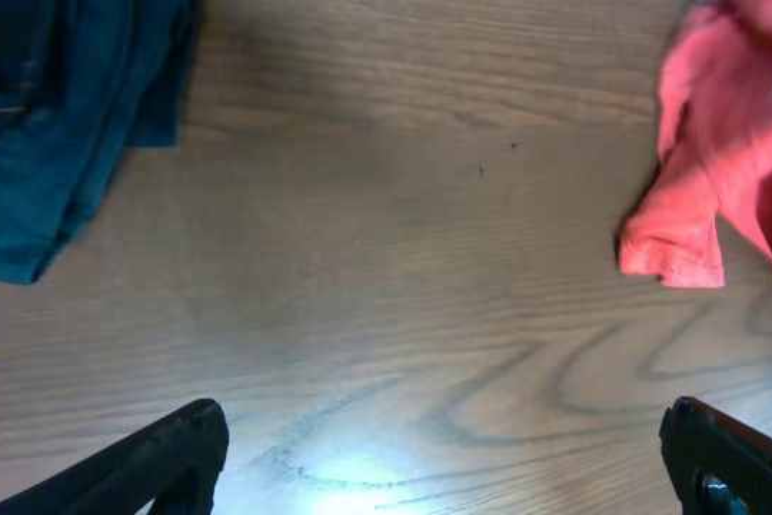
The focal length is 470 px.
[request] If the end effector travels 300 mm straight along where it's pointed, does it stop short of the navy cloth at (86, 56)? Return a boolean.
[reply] False
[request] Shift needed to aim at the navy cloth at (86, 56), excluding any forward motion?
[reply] Move 184 mm left and 61 mm up to align with the navy cloth at (86, 56).
